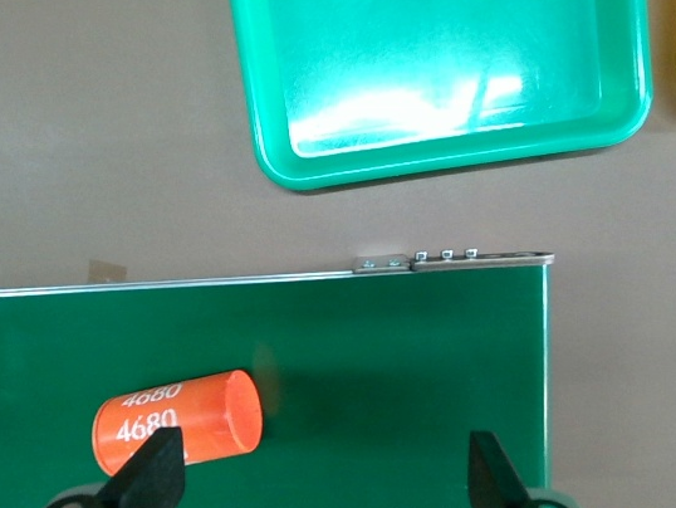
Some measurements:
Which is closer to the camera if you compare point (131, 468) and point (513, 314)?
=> point (131, 468)
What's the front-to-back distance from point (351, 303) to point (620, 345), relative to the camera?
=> ~5.1 cm
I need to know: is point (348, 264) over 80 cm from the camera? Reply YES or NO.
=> NO
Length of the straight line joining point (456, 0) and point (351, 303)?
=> ~21.1 cm
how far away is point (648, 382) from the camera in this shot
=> ~33.3 cm
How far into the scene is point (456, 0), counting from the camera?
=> ~31.9 cm
